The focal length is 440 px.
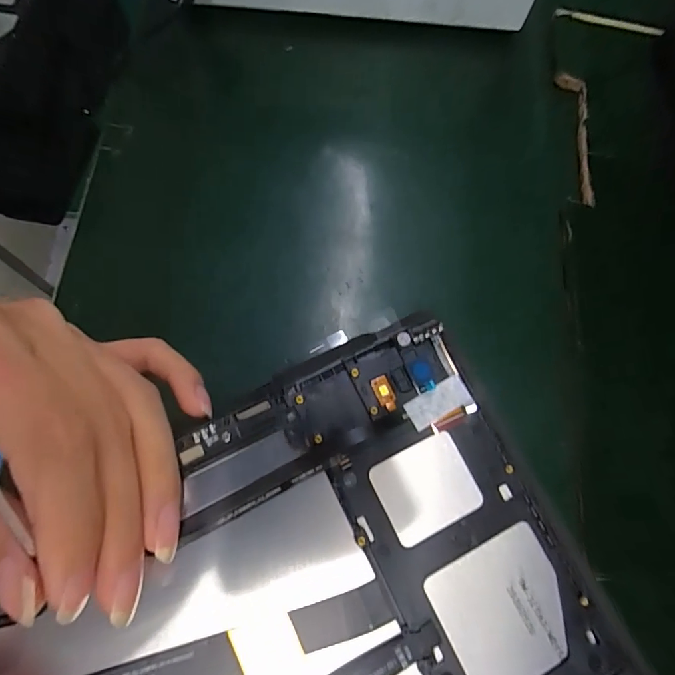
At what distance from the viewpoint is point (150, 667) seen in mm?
127

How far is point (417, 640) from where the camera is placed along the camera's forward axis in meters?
0.134

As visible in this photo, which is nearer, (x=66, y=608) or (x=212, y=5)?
(x=66, y=608)

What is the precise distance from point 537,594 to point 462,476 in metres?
0.043

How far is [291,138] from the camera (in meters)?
0.474

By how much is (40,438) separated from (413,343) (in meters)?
0.113

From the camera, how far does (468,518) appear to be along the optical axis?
14.6cm

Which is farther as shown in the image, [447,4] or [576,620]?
[447,4]

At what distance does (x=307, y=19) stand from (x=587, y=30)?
24.9 cm

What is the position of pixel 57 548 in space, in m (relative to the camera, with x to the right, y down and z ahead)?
(-0.066, 0.050, 0.103)

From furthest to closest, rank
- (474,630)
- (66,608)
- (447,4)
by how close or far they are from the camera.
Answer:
1. (447,4)
2. (474,630)
3. (66,608)

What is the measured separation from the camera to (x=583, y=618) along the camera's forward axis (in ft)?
0.466

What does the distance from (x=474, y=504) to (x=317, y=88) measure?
414 mm

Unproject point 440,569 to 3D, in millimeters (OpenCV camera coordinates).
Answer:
(33, 75, 141)

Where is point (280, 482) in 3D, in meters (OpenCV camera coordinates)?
(-0.019, 0.048, 0.144)

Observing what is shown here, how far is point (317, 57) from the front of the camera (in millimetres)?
405

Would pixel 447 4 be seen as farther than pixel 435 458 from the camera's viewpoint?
Yes

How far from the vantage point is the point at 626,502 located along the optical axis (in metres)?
0.279

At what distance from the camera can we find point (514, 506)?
0.487 feet

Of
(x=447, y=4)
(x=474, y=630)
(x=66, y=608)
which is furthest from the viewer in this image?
(x=447, y=4)

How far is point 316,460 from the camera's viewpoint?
0.144 metres

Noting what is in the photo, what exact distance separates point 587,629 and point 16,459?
17.3 centimetres

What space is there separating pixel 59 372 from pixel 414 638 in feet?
0.431
